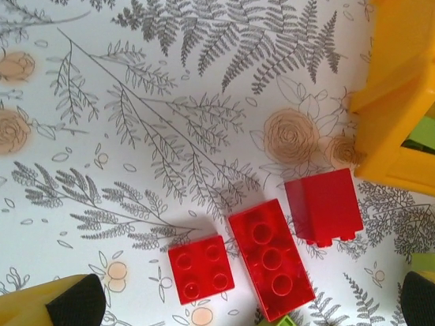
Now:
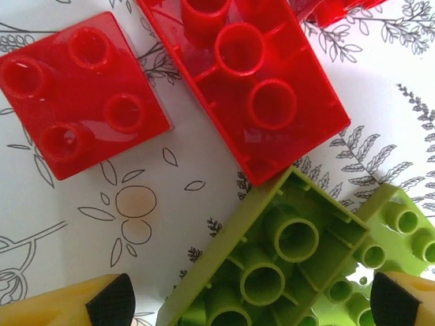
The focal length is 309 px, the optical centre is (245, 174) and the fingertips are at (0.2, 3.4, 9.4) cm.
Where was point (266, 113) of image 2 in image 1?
[278, 288]
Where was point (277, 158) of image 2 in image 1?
[280, 309]
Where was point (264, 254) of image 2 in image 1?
out of view
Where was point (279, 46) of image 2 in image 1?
[288, 258]
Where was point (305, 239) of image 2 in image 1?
out of view
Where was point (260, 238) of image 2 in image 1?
out of view
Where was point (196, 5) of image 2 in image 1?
[256, 237]
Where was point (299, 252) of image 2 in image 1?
out of view
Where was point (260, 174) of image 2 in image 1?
[272, 317]
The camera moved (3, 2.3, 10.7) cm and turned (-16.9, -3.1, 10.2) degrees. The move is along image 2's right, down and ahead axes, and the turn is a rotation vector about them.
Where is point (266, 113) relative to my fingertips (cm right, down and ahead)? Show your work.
Same point in image 1: (278, 288)
Lens distortion: small
With the camera's turn undone = (278, 288) rotated by (16.9, 3.1, -10.2) degrees = (304, 184)
Parallax in y = 184 − 113 = 71 px
Pixels from centre = 184 − 174 = 10 px
Depth = (focal length × move down − pixels from centre × move ahead) ÷ parallax = (309 × 2.3 − 10 × 10.7) ÷ 71 = (710.7 − 107) ÷ 71 = 603.7 ÷ 71 = 8.5 cm
Right of the camera = (x − centre x) × depth ÷ focal length = (266 − 245) × 8.5 ÷ 309 = 0.6 cm
Down from the camera = (y − centre y) × depth ÷ focal length = (113 − 174) × 8.5 ÷ 309 = -1.7 cm
Offset = (right, down, depth) − fingertips = (0.6, -1.7, 8.5) − (0.2, 3.4, 9.4) = (0.4, -5.1, -0.9) cm
Would closing now pinch that exact spot? no
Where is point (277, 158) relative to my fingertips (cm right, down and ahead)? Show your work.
Same point in image 1: (280, 309)
Lens distortion: too large to triangulate
Estimated depth ≈ 8.3 cm
Right of the camera = (x − centre x) × depth ÷ focal length = (277 − 245) × 8.3 ÷ 309 = 0.9 cm
Down from the camera = (y − centre y) × depth ÷ focal length = (158 − 174) × 8.3 ÷ 309 = -0.4 cm
Offset = (right, down, depth) − fingertips = (0.9, -0.4, 8.3) − (0.2, 3.4, 9.4) = (0.7, -3.8, -1.1) cm
Would closing now pinch that exact spot? no
